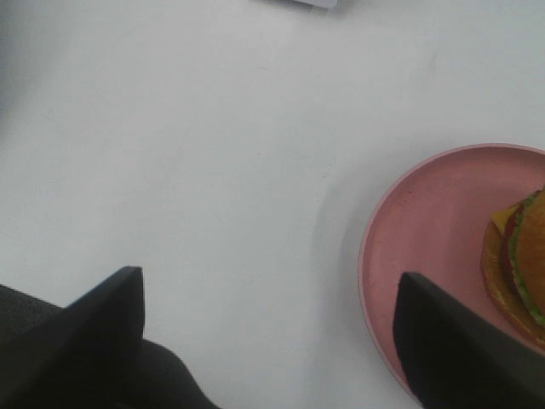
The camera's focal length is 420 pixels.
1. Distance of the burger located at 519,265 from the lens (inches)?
Its depth is about 9.7 inches.
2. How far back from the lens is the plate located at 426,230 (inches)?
Maybe 12.0 inches.
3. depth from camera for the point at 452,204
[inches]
The point at 452,204 sits about 12.2 inches away.
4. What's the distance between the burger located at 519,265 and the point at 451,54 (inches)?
Roughly 7.4 inches in a straight line.
